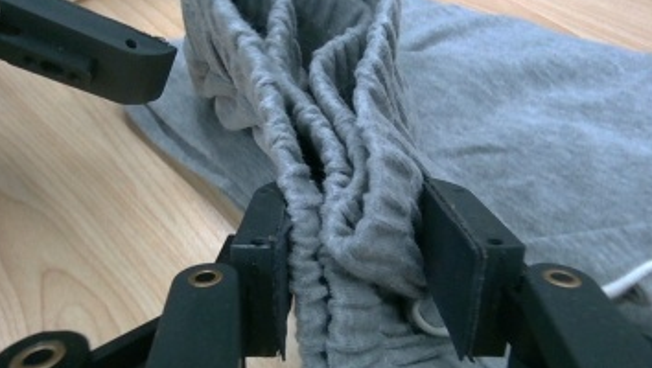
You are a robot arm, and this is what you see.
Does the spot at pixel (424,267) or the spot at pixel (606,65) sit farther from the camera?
I think the spot at pixel (606,65).
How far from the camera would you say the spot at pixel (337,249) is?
8.1 cm.
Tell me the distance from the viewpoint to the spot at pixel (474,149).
I'd say 16.7 cm.
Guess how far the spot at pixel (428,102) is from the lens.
I'd say 18.4 cm.
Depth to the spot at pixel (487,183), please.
Close to 16.1 cm.
